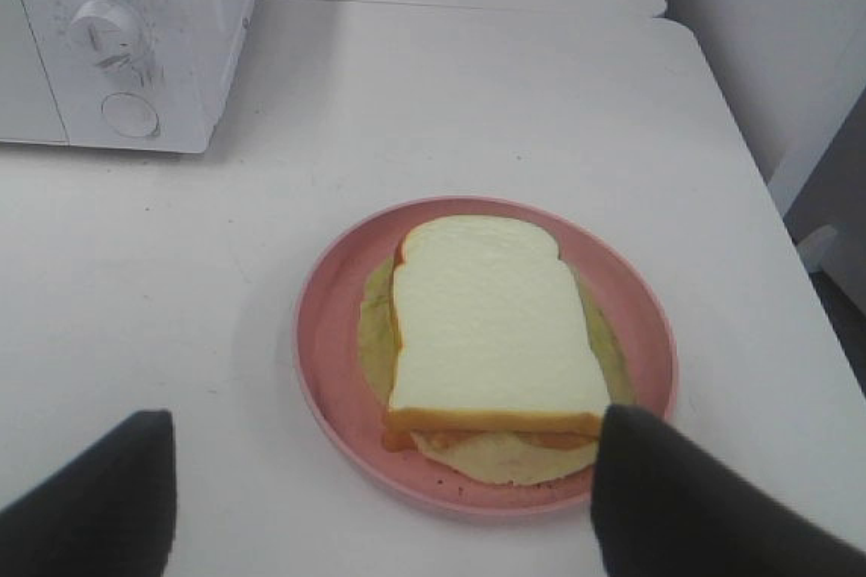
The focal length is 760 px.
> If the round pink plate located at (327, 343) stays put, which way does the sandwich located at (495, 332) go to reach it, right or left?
left
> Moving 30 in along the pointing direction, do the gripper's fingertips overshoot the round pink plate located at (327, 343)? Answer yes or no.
yes
